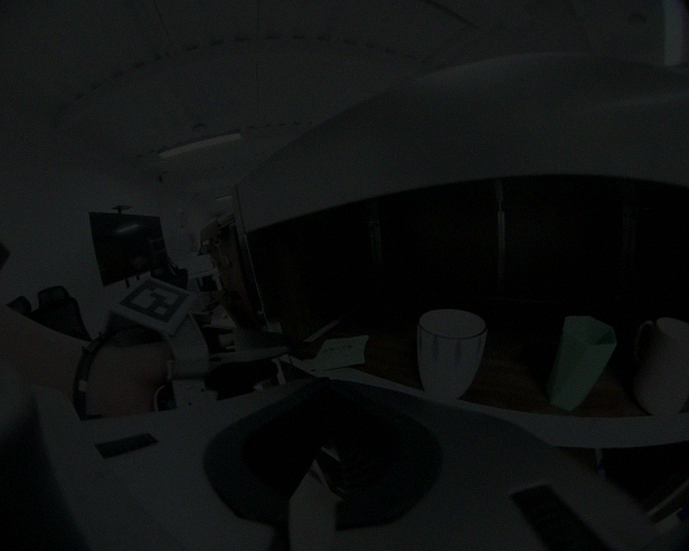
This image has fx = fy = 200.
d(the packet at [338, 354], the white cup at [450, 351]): 201 mm
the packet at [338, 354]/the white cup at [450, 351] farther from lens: The packet
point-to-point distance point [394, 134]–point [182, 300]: 233 mm
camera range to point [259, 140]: 2692 mm
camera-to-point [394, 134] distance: 119 mm
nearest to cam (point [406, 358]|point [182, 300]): Point [182, 300]
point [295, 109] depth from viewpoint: 2308 mm
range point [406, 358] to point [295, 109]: 3315 mm
